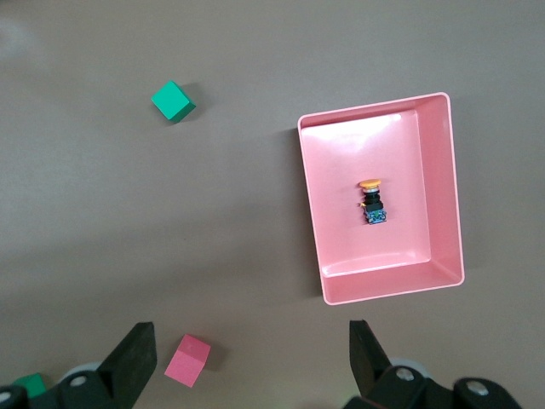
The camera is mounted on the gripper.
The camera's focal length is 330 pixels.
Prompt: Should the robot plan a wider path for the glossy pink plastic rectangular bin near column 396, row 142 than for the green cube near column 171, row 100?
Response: yes

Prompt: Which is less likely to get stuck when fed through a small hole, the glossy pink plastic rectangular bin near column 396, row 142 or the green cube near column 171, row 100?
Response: the green cube

